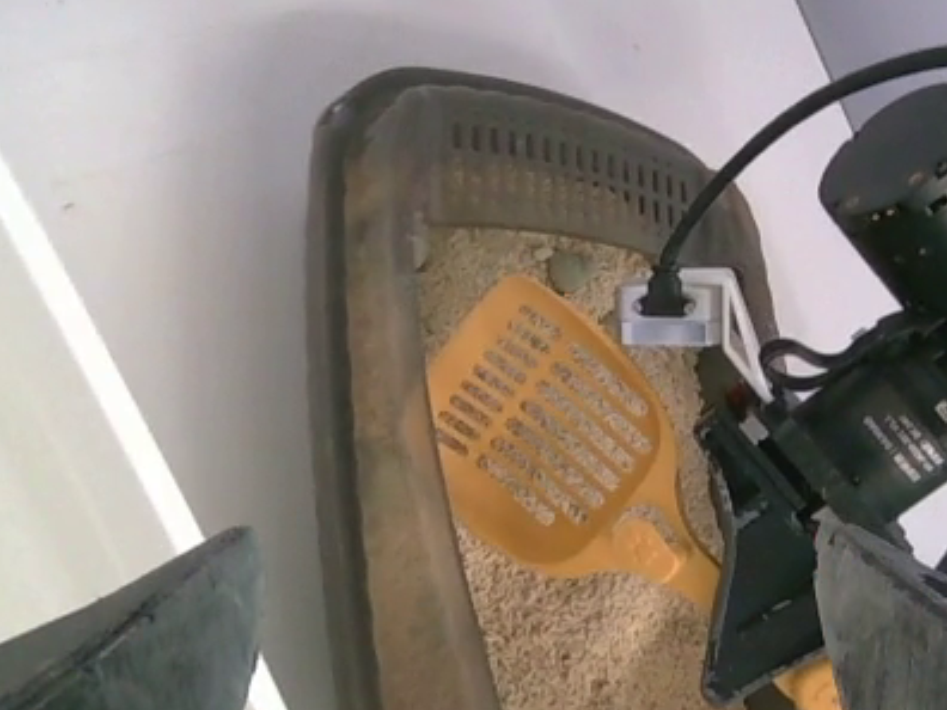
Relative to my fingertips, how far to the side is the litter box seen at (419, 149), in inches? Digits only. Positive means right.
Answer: -2.0
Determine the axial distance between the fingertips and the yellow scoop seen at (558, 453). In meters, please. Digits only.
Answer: 0.161
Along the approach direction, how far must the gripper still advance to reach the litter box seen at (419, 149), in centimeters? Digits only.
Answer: 25.2
